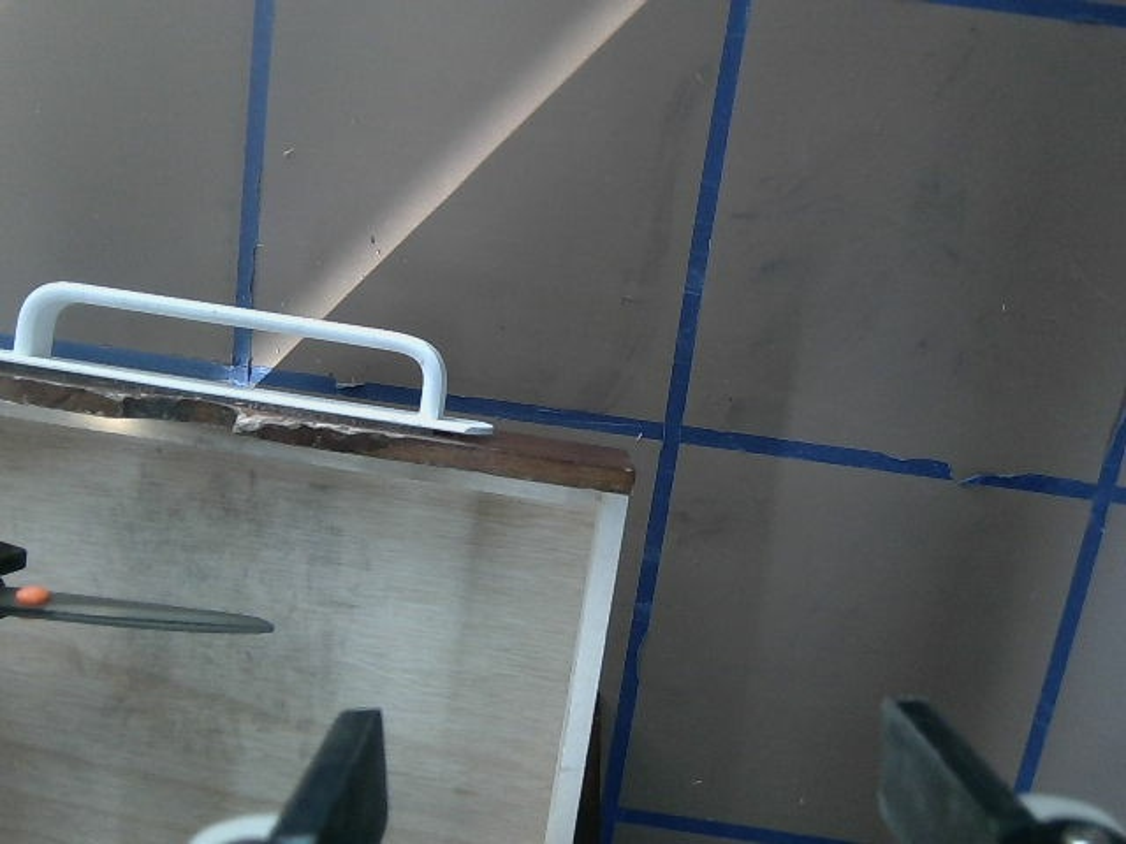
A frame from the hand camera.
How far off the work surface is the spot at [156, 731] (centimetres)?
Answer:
12.4cm.
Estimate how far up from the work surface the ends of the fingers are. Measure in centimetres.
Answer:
29.4cm.
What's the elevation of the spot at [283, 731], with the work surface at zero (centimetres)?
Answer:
12.3cm.
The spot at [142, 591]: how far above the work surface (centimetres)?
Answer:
11.7cm.
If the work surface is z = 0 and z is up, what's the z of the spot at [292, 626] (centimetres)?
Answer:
11.7cm.
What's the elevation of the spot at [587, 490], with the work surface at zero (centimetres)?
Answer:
16.2cm.
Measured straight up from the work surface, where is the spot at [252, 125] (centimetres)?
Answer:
0.0cm.
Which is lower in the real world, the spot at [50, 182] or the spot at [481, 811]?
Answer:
The spot at [50, 182].
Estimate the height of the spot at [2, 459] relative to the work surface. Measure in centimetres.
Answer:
11.2cm.
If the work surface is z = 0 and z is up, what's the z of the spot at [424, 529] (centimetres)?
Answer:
11.1cm.
